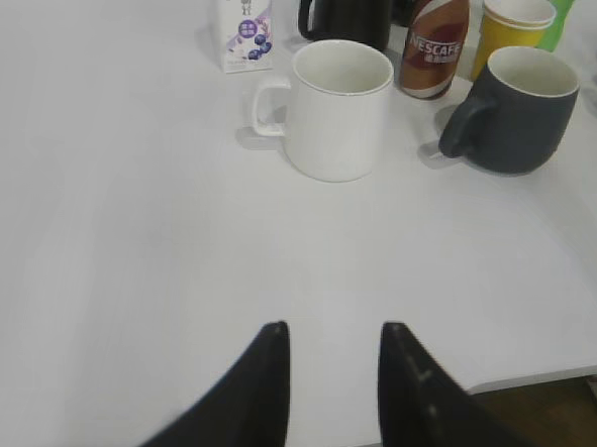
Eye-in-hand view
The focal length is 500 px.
depth from camera for the white cup seen at (x=339, y=83)
[inches] Roughly is fine. Return JSON.

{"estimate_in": 17}

